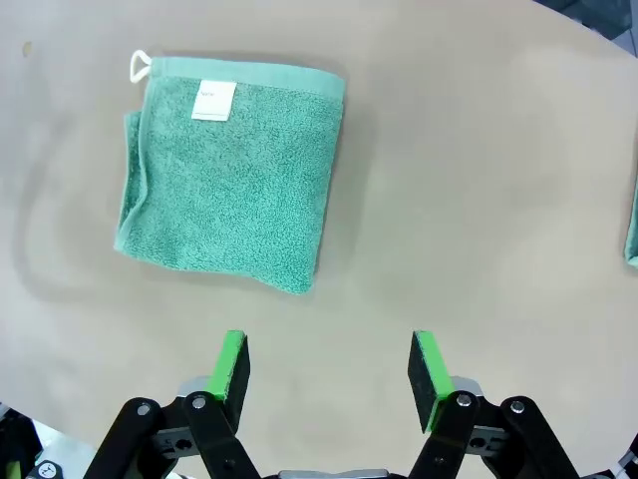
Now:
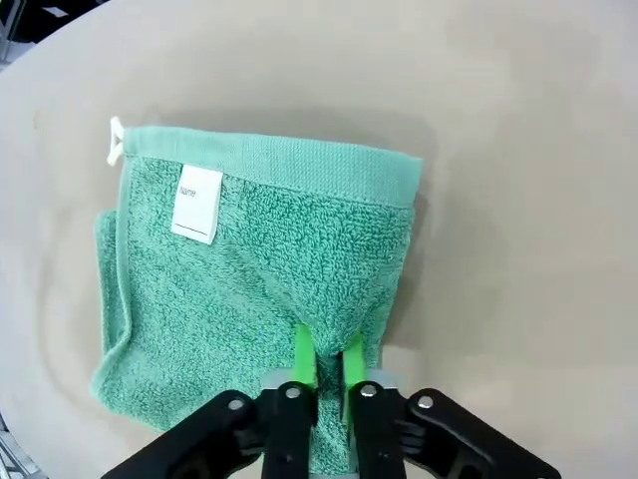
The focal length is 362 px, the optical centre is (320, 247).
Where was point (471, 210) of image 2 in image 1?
[364, 108]
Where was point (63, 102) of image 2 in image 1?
[54, 41]
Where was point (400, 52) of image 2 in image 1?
[328, 25]
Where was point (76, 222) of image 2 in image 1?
[72, 135]
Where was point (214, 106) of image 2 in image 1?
[208, 47]
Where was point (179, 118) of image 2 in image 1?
[180, 54]
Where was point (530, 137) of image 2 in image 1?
[397, 72]
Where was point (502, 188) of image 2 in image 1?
[381, 97]
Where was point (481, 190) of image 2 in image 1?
[370, 98]
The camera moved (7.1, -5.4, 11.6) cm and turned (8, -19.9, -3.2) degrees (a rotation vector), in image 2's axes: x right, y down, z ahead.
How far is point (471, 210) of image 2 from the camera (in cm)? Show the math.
Match in image 1: (364, 108)
Lens distortion: too large to triangulate
Depth by eye ≈ 14.4 cm
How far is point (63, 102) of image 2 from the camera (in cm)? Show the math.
Match in image 1: (54, 41)
Lens distortion: too large to triangulate
Depth by eye ≈ 24.4 cm
